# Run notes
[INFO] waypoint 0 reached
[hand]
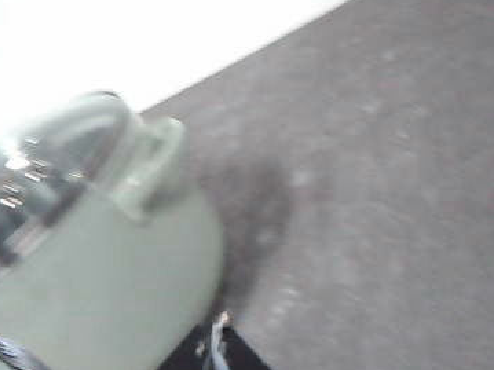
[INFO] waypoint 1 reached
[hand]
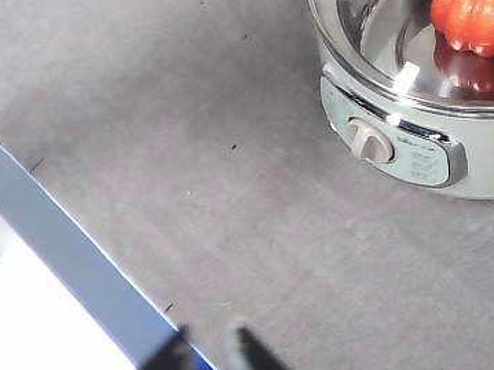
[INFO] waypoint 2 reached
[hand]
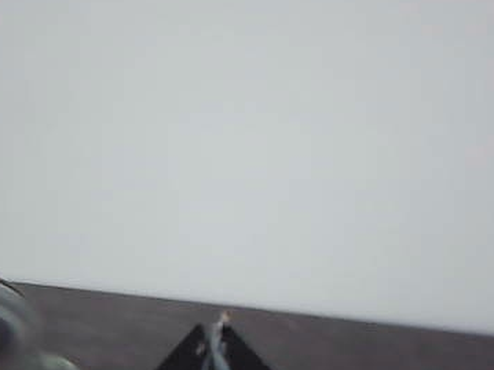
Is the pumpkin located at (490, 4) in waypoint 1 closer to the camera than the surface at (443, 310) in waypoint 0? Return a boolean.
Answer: False
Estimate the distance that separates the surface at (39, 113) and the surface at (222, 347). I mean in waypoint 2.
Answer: Approx. 75.0 centimeters
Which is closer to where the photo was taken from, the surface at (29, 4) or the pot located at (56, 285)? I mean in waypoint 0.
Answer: The pot located at (56, 285)
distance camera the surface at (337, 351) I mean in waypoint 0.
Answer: Approx. 33.5 centimeters
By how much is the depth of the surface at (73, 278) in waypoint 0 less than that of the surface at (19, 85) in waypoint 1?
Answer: 35.2 centimeters
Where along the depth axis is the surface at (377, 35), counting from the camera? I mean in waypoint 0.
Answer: Approx. 63.2 centimeters
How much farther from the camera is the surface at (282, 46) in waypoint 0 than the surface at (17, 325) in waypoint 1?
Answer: 21.6 centimeters
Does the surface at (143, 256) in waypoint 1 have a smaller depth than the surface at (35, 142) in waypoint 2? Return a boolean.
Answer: True
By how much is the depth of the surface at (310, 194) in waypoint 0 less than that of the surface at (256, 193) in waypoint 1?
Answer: 7.3 centimeters
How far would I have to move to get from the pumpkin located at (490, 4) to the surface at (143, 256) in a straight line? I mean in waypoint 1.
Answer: Approx. 33.4 centimeters
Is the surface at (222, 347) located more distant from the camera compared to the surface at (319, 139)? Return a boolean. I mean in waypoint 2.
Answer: False
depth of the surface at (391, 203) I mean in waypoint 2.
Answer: Approx. 76.6 centimeters
